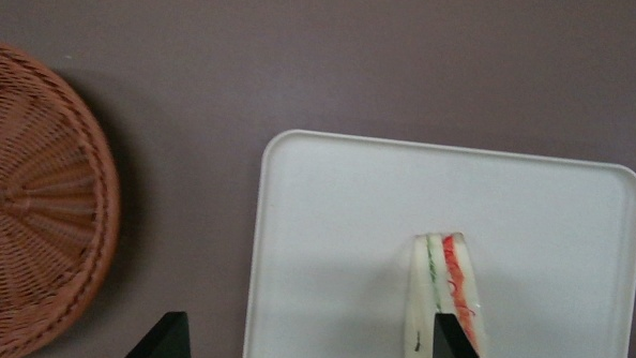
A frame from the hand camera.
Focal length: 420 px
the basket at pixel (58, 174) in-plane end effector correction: left 26 centimetres and up 2 centimetres
